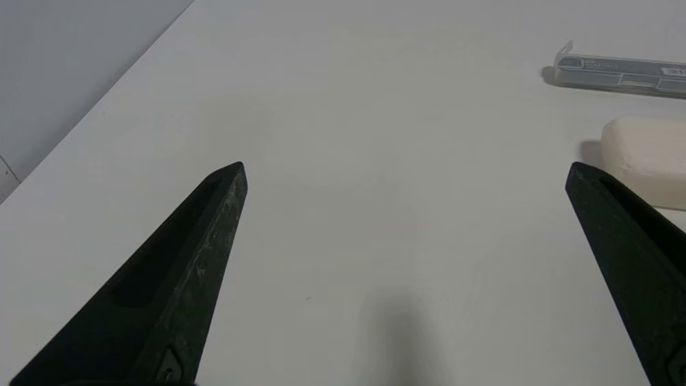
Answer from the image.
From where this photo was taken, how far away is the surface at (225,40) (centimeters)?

51.7cm.

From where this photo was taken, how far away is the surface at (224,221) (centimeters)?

11.6cm.

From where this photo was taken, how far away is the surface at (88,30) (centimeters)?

41.7cm.

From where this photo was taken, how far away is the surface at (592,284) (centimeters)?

24.2cm.

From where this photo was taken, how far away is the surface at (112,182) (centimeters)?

33.9cm.

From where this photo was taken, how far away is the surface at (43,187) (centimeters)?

33.8cm.

